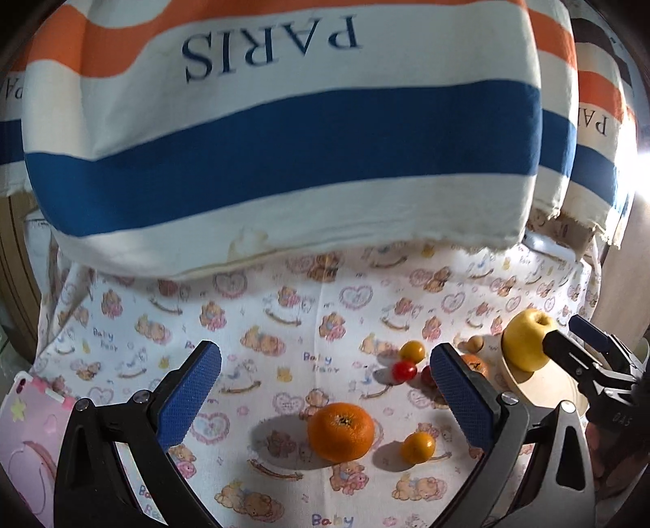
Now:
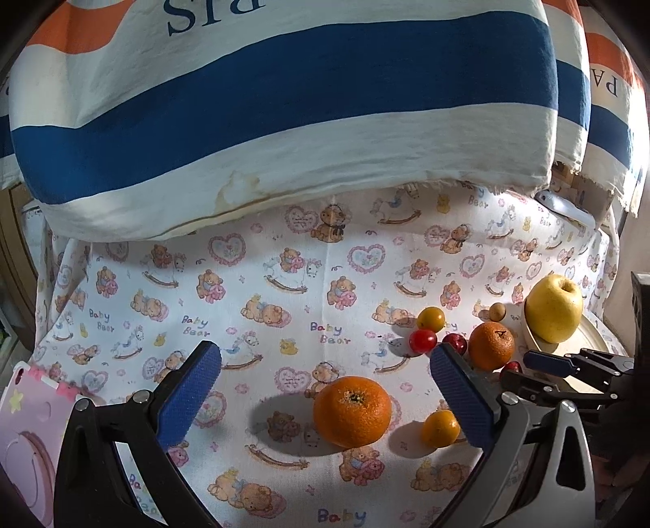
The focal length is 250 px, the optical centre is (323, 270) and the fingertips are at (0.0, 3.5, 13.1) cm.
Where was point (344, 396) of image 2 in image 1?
[334, 419]
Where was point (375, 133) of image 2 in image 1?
[368, 198]
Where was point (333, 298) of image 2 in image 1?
[324, 331]
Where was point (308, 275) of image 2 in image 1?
[302, 310]
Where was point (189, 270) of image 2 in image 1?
[193, 300]
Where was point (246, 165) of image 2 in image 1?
[255, 221]
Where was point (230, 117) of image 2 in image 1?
[241, 175]
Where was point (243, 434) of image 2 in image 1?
[246, 450]
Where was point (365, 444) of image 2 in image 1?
[351, 459]
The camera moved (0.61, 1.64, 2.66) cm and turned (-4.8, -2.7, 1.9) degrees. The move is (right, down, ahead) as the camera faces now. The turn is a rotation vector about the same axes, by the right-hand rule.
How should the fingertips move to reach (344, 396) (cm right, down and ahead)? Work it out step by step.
Match in image 1: (334, 419)
Lens distortion: too large to triangulate
Depth by eye ≈ 13.6 cm
Right of the camera ≈ 1.2 cm
Down from the camera ≈ 7.6 cm
From the fingertips = (right, down, depth) - fingertips = (1.2, 7.6, 13.6) - (0.0, 3.5, 13.1) = (1.2, 4.1, 0.5) cm
Would the fingertips close on that exact spot? no
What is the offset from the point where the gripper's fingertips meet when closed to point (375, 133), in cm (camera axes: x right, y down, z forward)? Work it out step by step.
Match in image 1: (368, 198)
Lens distortion: too large to triangulate
Depth by eye ≈ 12.4 cm
Right of the camera ≈ 3.0 cm
Down from the camera ≈ -7.8 cm
From the fingertips = (right, down, depth) - fingertips = (3.0, -7.8, 12.4) - (0.0, 3.5, 13.1) = (3.0, -11.3, -0.7) cm
Would the fingertips close on that exact spot? no
